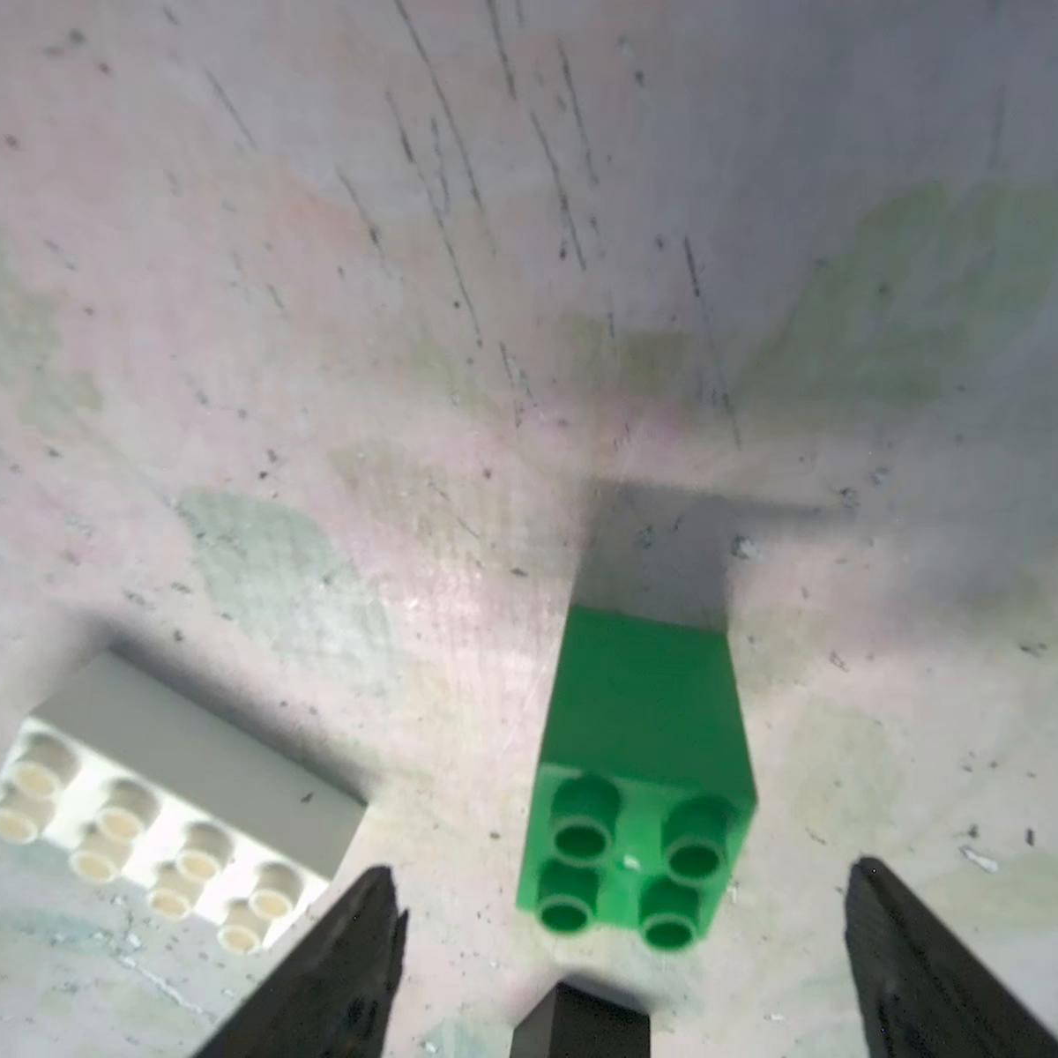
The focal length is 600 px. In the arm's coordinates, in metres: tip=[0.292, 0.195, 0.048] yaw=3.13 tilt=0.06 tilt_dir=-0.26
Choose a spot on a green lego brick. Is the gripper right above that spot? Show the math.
Green lego brick: at (644, 799)
Going straight down, the gripper lands at: (613, 885)
Error right in the picture ≈ 0.005 m
Error up in the picture ≈ 0.020 m
Picture right, in the arm's axes = (cos(yaw), sin(yaw)) = (cos(3.13), sin(3.13)) = (-1.000, 0.012)
Picture up, in the arm's axes = (-sin(yaw), cos(yaw)) = (-0.012, -1.000)
Move = error right × picture right + error up × picture up = 0.005 × (-1.000, 0.012) + 0.020 × (-0.012, -1.000) = (-0.005, -0.020) m
Goal = tip + move = (0.292, 0.195) + (-0.005, -0.020) = (0.287, 0.175) m
Length of the move = √((-0.005)² + (-0.020)²) = 0.021 m
Lined up (within 0.02 m)? 0.021 ≥ 0.02, so no
